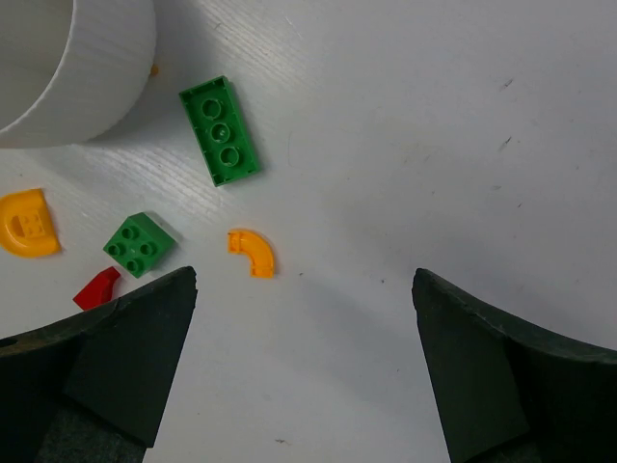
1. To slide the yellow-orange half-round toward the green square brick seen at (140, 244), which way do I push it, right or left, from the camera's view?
right
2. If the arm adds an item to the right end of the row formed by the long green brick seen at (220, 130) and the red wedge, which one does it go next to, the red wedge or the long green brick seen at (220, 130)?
the long green brick
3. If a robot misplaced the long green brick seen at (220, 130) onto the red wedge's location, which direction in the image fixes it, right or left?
right
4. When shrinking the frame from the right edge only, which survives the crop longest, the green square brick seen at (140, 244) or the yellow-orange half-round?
the yellow-orange half-round
